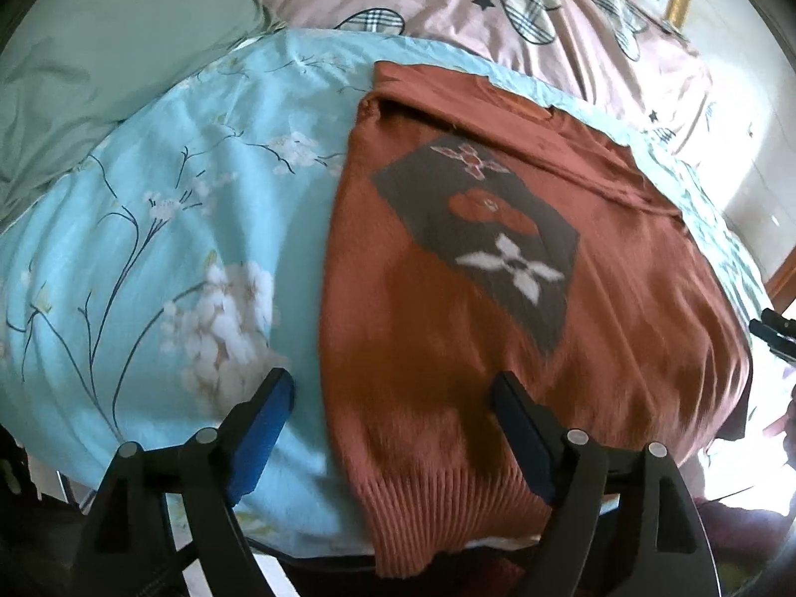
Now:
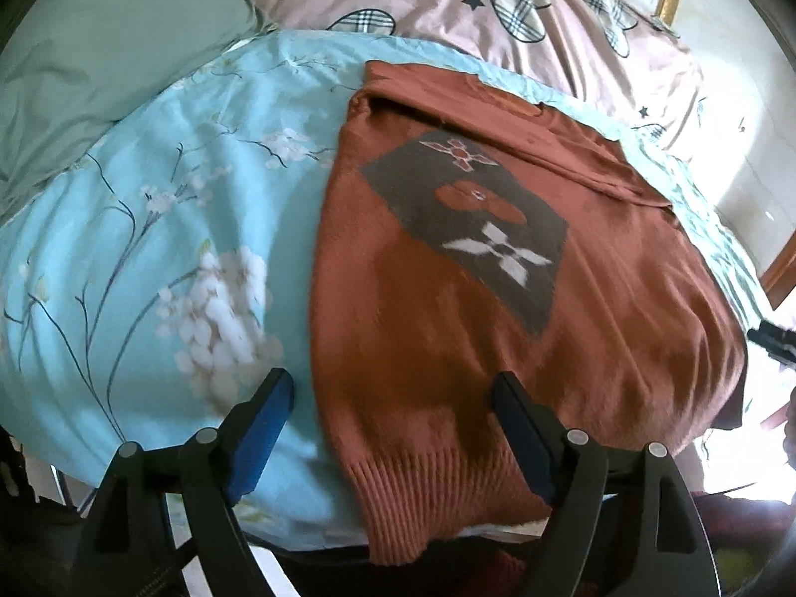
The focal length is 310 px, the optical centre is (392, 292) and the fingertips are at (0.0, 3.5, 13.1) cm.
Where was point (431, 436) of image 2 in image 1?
[441, 456]
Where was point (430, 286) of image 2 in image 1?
[441, 303]
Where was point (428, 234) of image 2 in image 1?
[439, 246]
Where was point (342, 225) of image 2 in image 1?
[352, 236]
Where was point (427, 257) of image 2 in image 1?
[439, 272]
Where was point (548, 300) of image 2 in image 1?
[560, 318]
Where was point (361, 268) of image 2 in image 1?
[371, 283]
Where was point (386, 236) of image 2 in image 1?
[397, 249]
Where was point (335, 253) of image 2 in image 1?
[345, 266]
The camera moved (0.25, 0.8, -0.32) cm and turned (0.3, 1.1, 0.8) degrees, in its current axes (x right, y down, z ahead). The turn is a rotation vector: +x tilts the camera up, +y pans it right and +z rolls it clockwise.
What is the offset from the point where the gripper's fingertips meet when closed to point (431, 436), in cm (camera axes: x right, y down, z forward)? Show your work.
In image 1: (441, 456)
Lens distortion: too large to triangulate
Depth ≈ 10.9 cm
Right of the camera ≈ 1.5 cm
Down from the camera ≈ 5.5 cm
From the fingertips = (right, down, depth) − fingertips = (1.5, 5.5, 10.9) − (0.0, 3.5, 13.1) = (1.5, 2.0, -2.2) cm
Between the fingers? maybe
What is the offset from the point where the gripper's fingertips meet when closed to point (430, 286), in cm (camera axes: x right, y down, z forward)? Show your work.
In image 1: (441, 303)
Lens distortion: small
With the camera's turn undone = (441, 303) rotated by (-0.3, -1.1, -0.8) degrees = (435, 304)
Disparity in y = 304 − 286 = 18 px
Pixels from centre = 304 − 292 = 12 px
Depth = (focal length × move down − pixels from centre × move ahead) ÷ disparity = (310 × 0.8 − 12 × (-0.32)) ÷ 18 = (248 − (-3.84)) ÷ 18 = 251.84 ÷ 18 = 14.0 cm
Right of the camera = (x − centre x) × depth ÷ focal length = (430 − 392) × 14.0 ÷ 310 = 1.7 cm
Down from the camera = (y − centre y) × depth ÷ focal length = (286 − 292) × 14.0 ÷ 310 = -0.3 cm
From the fingertips = (right, down, depth) − fingertips = (1.7, -0.3, 14.0) − (0.0, 3.5, 13.1) = (1.7, -3.8, 0.9) cm
Between the fingers? no
